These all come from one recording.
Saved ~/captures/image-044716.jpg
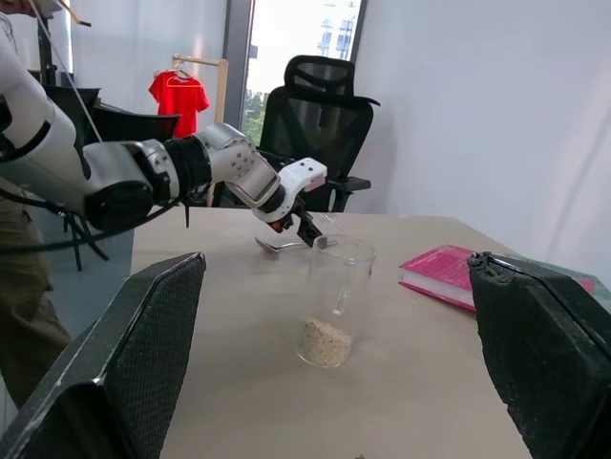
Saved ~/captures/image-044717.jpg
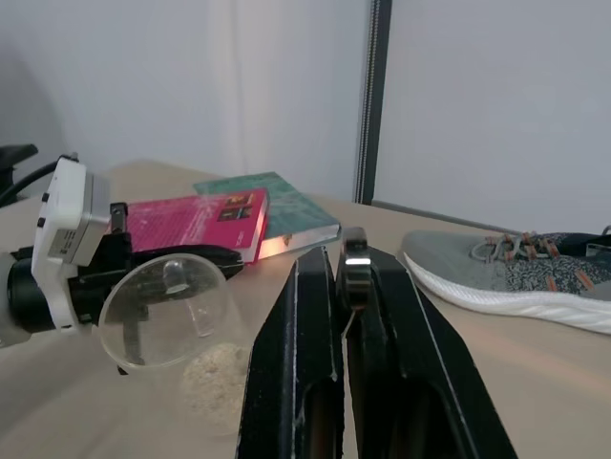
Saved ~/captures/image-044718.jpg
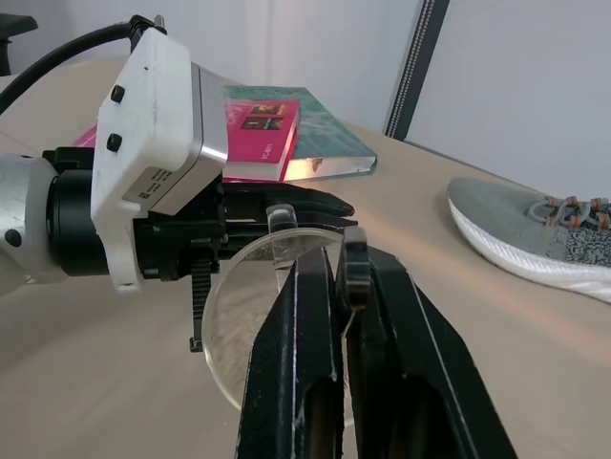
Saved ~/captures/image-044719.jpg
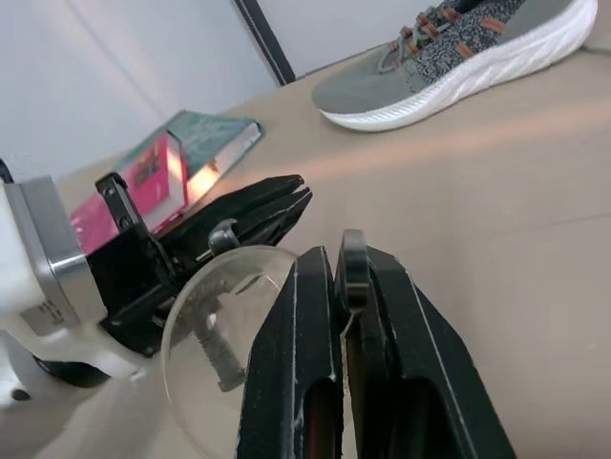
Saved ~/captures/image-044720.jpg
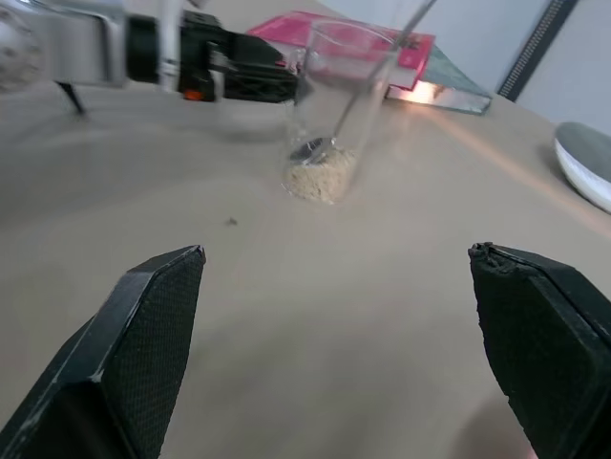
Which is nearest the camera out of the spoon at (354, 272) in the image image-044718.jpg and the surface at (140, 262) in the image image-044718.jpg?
spoon at (354, 272) in the image image-044718.jpg

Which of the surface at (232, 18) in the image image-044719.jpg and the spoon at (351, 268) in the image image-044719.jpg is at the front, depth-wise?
spoon at (351, 268) in the image image-044719.jpg

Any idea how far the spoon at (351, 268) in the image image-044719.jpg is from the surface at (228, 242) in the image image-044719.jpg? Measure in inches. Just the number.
4.1

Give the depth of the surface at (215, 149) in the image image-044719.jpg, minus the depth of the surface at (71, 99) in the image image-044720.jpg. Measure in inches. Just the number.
6.4

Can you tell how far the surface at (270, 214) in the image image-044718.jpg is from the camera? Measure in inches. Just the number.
7.4

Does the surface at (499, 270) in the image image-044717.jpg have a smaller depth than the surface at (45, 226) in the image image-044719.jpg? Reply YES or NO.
NO

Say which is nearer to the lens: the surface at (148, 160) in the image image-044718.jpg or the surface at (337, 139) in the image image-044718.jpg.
surface at (148, 160) in the image image-044718.jpg

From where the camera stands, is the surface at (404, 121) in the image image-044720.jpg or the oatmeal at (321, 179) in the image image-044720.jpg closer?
oatmeal at (321, 179) in the image image-044720.jpg

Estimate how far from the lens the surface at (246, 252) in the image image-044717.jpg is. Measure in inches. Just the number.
17.3

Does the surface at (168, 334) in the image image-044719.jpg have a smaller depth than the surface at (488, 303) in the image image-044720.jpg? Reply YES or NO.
NO

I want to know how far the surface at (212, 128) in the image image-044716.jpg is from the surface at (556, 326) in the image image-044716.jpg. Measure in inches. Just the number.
17.2

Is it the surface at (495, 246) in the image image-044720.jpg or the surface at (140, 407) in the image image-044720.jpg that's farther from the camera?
surface at (495, 246) in the image image-044720.jpg

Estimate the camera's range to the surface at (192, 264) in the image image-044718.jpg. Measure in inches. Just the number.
6.9

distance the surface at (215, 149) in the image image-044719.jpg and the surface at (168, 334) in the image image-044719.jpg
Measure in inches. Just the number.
15.4

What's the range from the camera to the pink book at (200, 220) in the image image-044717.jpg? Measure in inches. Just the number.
19.9

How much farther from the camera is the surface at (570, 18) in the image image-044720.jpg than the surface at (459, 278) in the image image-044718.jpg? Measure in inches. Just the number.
14.4

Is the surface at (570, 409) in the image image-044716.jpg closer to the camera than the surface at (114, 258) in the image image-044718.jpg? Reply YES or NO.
YES

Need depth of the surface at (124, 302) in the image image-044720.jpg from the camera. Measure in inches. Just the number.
2.6

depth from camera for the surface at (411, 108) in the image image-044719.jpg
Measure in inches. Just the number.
14.7

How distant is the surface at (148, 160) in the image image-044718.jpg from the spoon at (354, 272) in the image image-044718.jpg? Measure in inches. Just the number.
3.1

